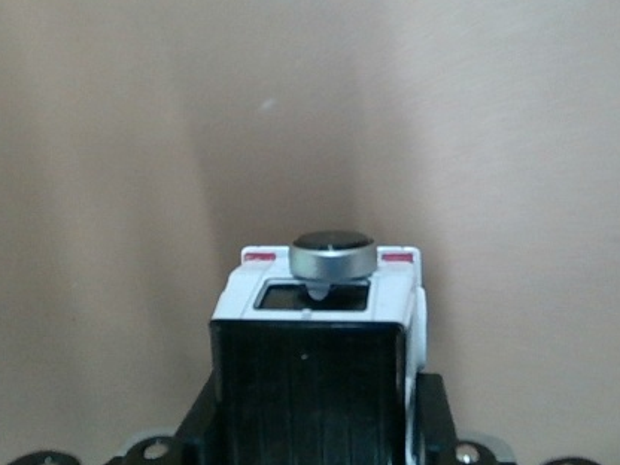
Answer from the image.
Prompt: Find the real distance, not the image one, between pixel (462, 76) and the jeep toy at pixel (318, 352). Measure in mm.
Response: 135

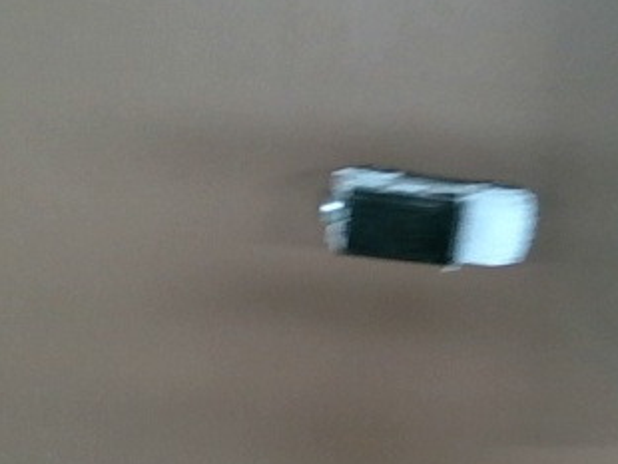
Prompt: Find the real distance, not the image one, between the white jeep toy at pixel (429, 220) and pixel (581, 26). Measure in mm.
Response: 162

